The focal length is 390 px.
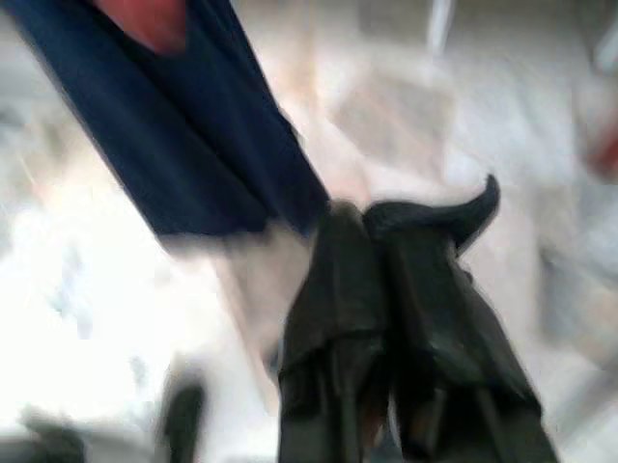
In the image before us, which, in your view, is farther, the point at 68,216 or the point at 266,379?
the point at 68,216

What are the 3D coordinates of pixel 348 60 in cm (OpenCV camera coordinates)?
(9.1, -39.2, 91.8)

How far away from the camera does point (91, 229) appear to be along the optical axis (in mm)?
815

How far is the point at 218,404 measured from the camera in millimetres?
662

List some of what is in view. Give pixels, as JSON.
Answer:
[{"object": "navy garment", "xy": [184, 134]}]

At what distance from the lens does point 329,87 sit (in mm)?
893

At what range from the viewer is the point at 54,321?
0.74 metres

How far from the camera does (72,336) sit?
28.75 inches

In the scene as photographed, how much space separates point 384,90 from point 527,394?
0.89 meters

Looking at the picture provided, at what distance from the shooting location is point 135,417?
0.66 metres

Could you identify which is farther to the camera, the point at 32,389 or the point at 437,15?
the point at 437,15

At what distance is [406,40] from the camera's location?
925 millimetres

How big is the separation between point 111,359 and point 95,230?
27.1cm

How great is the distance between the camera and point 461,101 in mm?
849

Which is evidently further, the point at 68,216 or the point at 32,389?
the point at 68,216

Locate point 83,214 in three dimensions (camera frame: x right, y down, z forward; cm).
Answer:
(-47.8, -2.7, 82.9)

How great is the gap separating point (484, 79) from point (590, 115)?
227 millimetres

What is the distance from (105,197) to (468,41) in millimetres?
888
